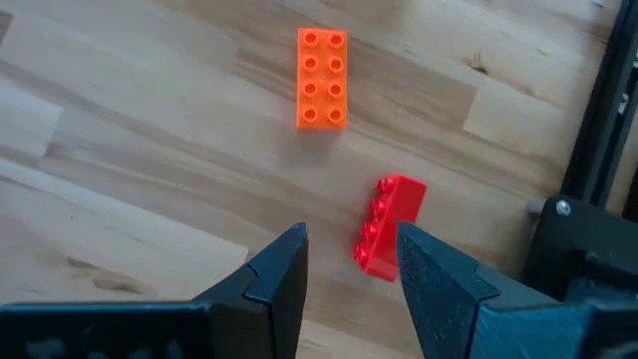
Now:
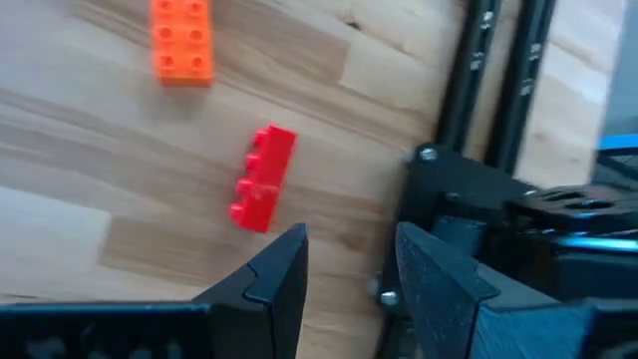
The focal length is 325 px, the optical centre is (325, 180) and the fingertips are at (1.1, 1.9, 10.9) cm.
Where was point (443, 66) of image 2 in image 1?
[578, 110]
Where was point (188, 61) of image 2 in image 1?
[328, 113]
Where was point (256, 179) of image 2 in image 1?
[383, 226]
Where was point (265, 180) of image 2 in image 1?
[394, 230]
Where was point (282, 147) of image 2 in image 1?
[409, 196]
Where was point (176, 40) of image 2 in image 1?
[319, 94]
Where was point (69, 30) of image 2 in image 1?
[228, 85]
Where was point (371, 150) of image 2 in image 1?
[493, 197]
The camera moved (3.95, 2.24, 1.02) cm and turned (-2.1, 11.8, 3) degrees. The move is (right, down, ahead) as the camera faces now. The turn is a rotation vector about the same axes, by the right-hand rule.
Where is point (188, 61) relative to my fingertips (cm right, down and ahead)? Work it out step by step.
Match in image 1: (328, 113)
Lens distortion: small
With the camera's turn undone = (328, 113) rotated by (2.1, -11.8, -3) degrees = (256, 101)
Parallax in x = 256 - 188 = 68 px
Pixels from centre = 256 - 325 = -69 px
Depth = (focal length * move right - pixels from centre * move ahead) / parallax = (325 * 3.95 - (-69) * 1.02) / 68 = (1283.75 - (-70.38)) / 68 = 1354.13 / 68 = 19.9 cm
Right of the camera = (x - centre x) * depth / focal length = (188 - 325) * 19.9 / 325 = -8.4 cm
Down from the camera = (y - centre y) * depth / focal length = (61 - 180) * 19.9 / 325 = -7.3 cm
Offset = (right, down, depth) - fingertips = (-8.4, -7.3, 19.9) - (1.1, 1.9, 10.9) = (-9.5, -9.2, 9.0) cm
Between the fingers? no
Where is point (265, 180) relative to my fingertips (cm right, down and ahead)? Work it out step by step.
Match in image 1: (394, 230)
Lens distortion: small
With the camera's turn undone = (394, 230) rotated by (2.1, -11.8, -3) degrees = (328, 215)
Parallax in x = 328 - 265 = 63 px
Pixels from centre = 328 - 325 = 3 px
Depth = (focal length * move right - pixels from centre * move ahead) / parallax = (325 * 3.95 - 3 * 1.02) / 63 = (1283.75 - 3.06) / 63 = 1280.69 / 63 = 20.3 cm
Right of the camera = (x - centre x) * depth / focal length = (265 - 325) * 20.3 / 325 = -3.7 cm
Down from the camera = (y - centre y) * depth / focal length = (180 - 180) * 20.3 / 325 = 0.0 cm
Offset = (right, down, depth) - fingertips = (-3.7, 0.0, 20.3) - (1.1, 1.9, 10.9) = (-4.8, -1.9, 9.4) cm
Between the fingers? no
